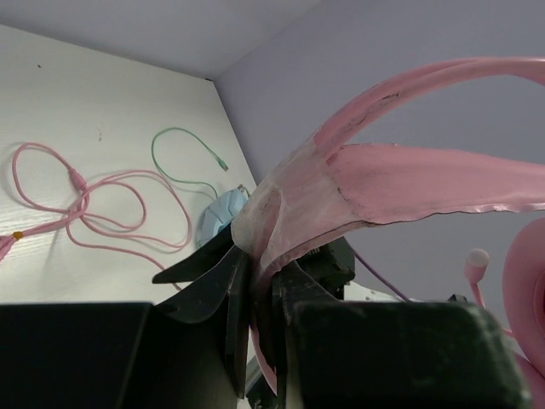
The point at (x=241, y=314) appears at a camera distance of 90 mm.
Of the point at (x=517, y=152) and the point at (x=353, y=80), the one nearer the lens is the point at (x=517, y=152).
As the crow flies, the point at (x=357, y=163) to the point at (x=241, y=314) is 62 mm.
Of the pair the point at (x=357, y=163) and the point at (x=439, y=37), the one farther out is the point at (x=439, y=37).
